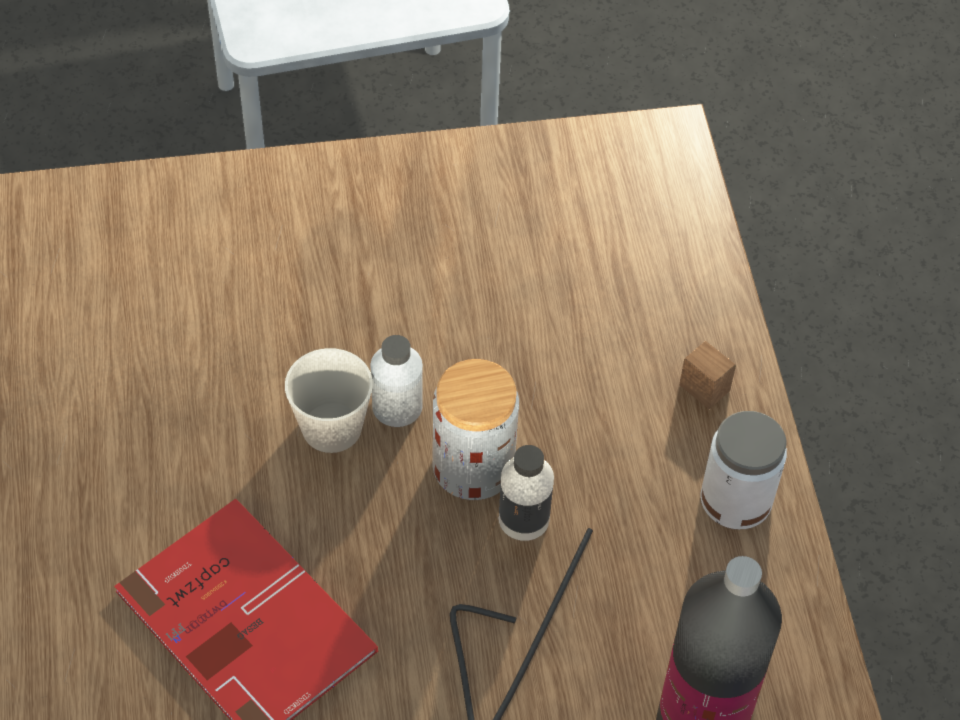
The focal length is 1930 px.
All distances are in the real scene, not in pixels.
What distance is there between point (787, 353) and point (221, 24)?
41.18 inches

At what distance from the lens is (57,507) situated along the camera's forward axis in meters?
2.009

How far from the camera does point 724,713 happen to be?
1.762m

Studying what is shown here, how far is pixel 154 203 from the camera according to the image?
2.243 m

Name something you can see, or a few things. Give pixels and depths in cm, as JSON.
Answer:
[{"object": "jar", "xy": [744, 470], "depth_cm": 191.8}]

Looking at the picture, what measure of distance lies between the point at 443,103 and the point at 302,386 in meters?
1.479

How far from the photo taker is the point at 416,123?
340.8cm

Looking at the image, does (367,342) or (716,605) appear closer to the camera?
(716,605)

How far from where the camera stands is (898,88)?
348.3 centimetres

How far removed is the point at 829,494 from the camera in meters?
2.993

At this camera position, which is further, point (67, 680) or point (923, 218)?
point (923, 218)

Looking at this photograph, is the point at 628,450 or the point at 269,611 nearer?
the point at 269,611

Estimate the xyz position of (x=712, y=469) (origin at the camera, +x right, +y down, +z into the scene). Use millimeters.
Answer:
(236, 111, 1956)

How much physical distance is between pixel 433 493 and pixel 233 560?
22.2cm

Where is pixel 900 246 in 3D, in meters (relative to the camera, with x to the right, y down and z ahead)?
(0.714, -0.193, 3.275)

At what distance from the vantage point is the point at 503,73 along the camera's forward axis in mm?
3481

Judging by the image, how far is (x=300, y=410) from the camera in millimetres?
1985

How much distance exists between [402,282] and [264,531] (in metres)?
0.358
